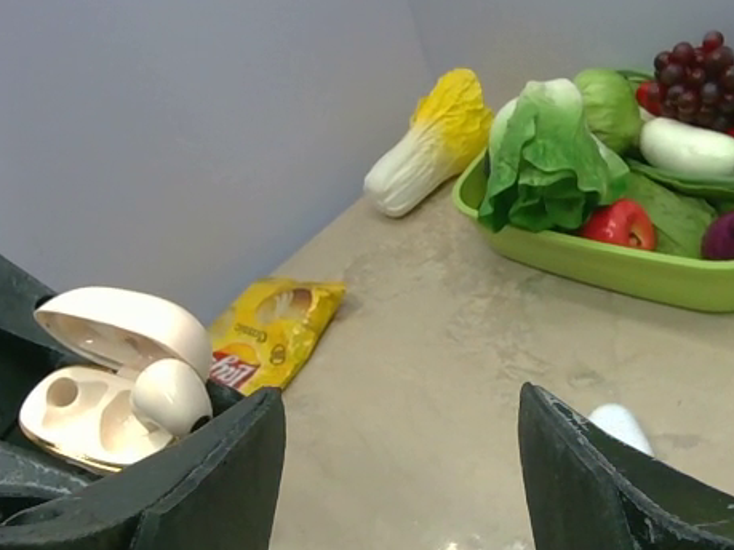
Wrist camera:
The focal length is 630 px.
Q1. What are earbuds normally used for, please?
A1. Listening to audio.

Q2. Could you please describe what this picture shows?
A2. A tabletop with a green container of fruit and vegetables, a leafy vegetable and a yellow snack bag beside it, and an open earbud case near dark gripper fingers in the foreground.

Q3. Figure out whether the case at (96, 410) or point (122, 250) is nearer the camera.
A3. the case at (96, 410)

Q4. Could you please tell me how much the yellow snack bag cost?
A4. I can't tell from the photo.

